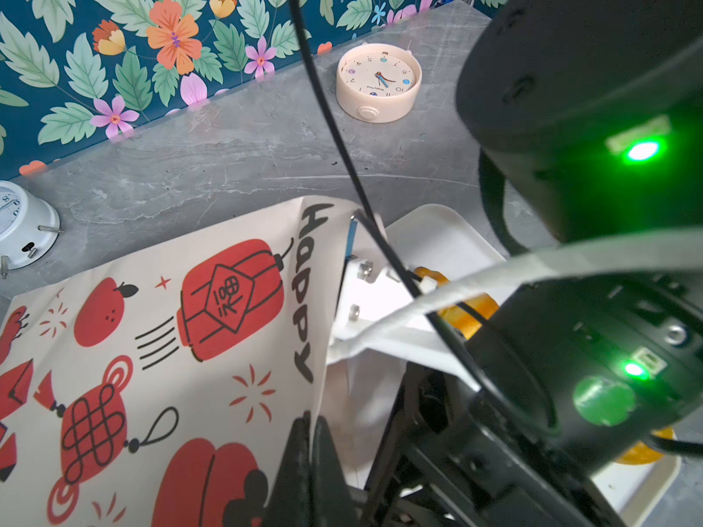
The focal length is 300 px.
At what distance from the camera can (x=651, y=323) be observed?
0.090 m

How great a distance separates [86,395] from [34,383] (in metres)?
0.065

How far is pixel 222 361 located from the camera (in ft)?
0.486

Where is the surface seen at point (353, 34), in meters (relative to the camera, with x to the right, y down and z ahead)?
(-0.001, -0.407, 0.567)

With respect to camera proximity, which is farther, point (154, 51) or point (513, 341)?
point (154, 51)

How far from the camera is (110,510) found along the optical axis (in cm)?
13.4

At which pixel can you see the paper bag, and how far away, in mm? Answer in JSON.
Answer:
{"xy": [162, 347], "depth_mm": 166}

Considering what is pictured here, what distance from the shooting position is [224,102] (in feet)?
1.446

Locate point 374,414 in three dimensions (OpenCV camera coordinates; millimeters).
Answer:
(19, 128, 271)

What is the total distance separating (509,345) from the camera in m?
0.113

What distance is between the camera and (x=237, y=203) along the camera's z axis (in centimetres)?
36.0

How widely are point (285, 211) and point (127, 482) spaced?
0.161 m

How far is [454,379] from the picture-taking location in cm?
11.6

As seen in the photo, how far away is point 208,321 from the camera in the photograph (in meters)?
0.163

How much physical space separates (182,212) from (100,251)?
10.1 cm

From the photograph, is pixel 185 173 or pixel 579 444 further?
pixel 185 173

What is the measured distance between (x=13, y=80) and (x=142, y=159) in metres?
0.151
